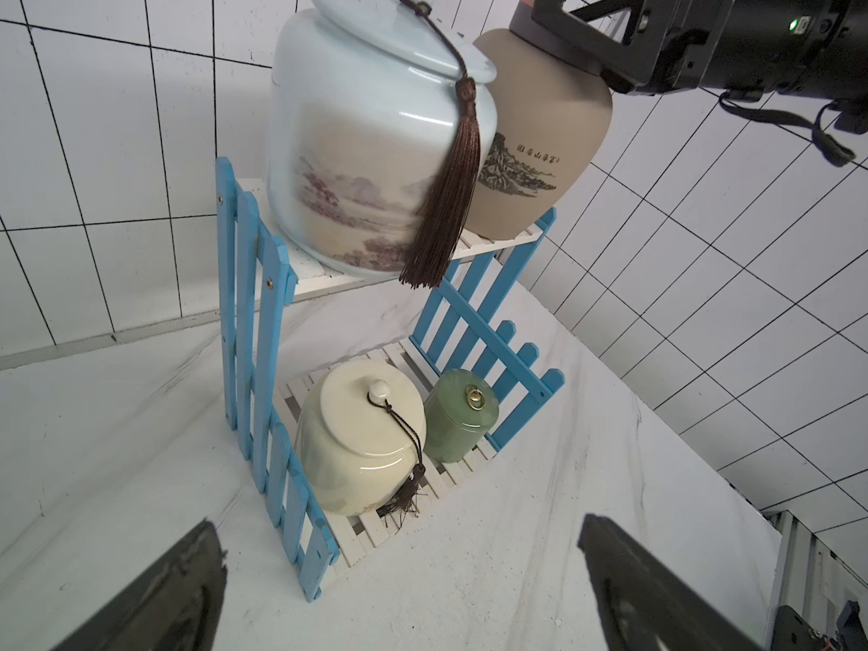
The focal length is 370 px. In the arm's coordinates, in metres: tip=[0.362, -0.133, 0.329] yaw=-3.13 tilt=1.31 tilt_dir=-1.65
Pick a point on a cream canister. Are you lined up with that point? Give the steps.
Cream canister: at (359, 445)
Where the gripper would land if lowered straight down: below the image
Gap right in the image ≈ 0.027 m
Gap up in the image ≈ 0.126 m
Image right, in the arm's axes = (cos(yaw), sin(yaw)) = (cos(-3.13), sin(-3.13)) = (-1.000, -0.012)
Image up, in the arm's axes = (-sin(yaw), cos(yaw)) = (0.012, -1.000)
Move = gap right × image right + gap up × image up = 0.027 × (-1.000, -0.012) + 0.126 × (0.012, -1.000) = (-0.025, -0.126) m
Target = tip + move = (0.362, -0.133) + (-0.025, -0.126) = (0.337, -0.259) m
Distance to move = √((-0.025)² + (-0.126)²) = 0.128 m
Lined up (within 0.02 m)? 0.128 ≥ 0.02, so no
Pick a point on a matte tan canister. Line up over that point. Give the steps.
Matte tan canister: at (533, 168)
Where the gripper would land if lowered straight down: below the image
Gap right in the image ≈ 0.096 m
Gap up in the image ≈ 0.227 m
Image right, in the arm's axes = (cos(yaw), sin(yaw)) = (cos(-3.13), sin(-3.13)) = (-1.000, -0.012)
Image up, in the arm's axes = (-sin(yaw), cos(yaw)) = (0.012, -1.000)
Move = gap right × image right + gap up × image up = 0.096 × (-1.000, -0.012) + 0.227 × (0.012, -1.000) = (-0.093, -0.228) m
Target = tip + move = (0.362, -0.133) + (-0.093, -0.228) = (0.269, -0.361) m
Distance to move = √((-0.093)² + (-0.228)²) = 0.246 m
Lined up already (within 0.02 m)? 0.246 ≥ 0.02, so no
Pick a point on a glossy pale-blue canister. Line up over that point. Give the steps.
Glossy pale-blue canister: at (364, 141)
Where the gripper would land if lowered straight down: below the image
Gap right in the image ≈ -0.026 m
Gap up in the image ≈ 0.134 m
Image right, in the arm's axes = (cos(yaw), sin(yaw)) = (cos(-3.13), sin(-3.13)) = (-1.000, -0.012)
Image up, in the arm's axes = (-sin(yaw), cos(yaw)) = (0.012, -1.000)
Move = gap right × image right + gap up × image up = -0.026 × (-1.000, -0.012) + 0.134 × (0.012, -1.000) = (0.028, -0.134) m
Target = tip + move = (0.362, -0.133) + (0.028, -0.134) = (0.390, -0.267) m
Distance to move = √(0.028² + (-0.134)²) = 0.137 m
Lined up already (within 0.02 m)? 0.137 ≥ 0.02, so no
